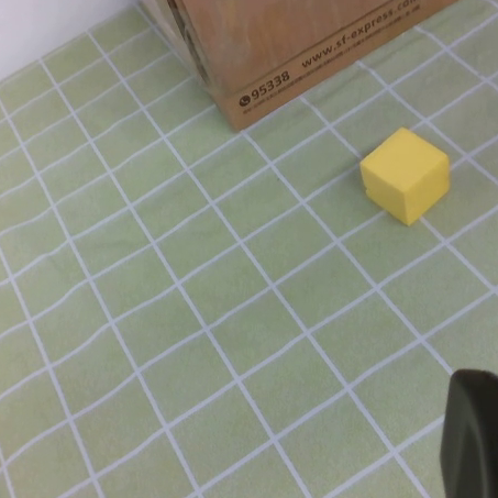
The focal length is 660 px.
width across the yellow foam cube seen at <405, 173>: 4.8 cm.
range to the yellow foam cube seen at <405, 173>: 38.1 cm.
